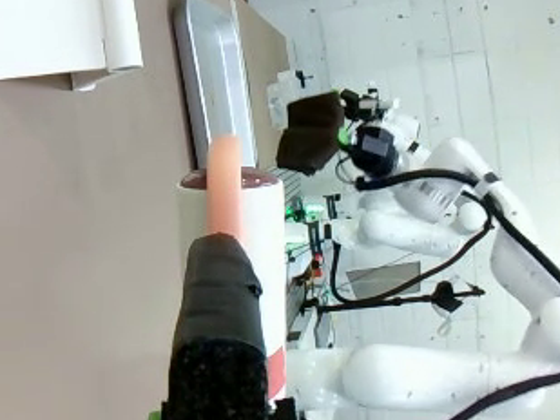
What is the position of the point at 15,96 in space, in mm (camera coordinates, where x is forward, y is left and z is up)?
(451, 192, 85)

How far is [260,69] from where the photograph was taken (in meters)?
2.504

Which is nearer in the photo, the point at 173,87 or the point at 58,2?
the point at 58,2

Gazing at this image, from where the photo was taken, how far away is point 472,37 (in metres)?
3.773

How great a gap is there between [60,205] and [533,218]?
12.344ft

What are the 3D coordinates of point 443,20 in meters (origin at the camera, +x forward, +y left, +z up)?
(3.795, -1.003, 1.128)

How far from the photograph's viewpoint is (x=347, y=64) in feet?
12.920

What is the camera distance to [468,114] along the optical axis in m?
3.845

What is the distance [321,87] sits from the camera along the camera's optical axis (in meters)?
3.977

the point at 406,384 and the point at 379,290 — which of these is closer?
the point at 406,384

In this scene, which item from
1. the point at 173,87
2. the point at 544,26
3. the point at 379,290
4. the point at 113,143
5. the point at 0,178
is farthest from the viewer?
the point at 544,26

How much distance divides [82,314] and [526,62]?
374.1 centimetres

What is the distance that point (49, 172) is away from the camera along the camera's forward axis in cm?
49.4

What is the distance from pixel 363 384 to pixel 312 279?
1.637m

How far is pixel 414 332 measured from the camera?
3827 mm

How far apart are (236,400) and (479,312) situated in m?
3.990

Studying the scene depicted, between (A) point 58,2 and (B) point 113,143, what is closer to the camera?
(A) point 58,2

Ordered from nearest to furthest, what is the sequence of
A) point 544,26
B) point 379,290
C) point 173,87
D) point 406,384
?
point 173,87 → point 406,384 → point 379,290 → point 544,26

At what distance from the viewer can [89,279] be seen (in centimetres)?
54.1

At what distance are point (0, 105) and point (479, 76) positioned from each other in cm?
372.1

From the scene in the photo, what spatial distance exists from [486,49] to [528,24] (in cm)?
31.1

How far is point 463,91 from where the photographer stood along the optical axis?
383.3 centimetres

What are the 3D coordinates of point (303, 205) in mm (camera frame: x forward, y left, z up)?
(2970, -108, 21)
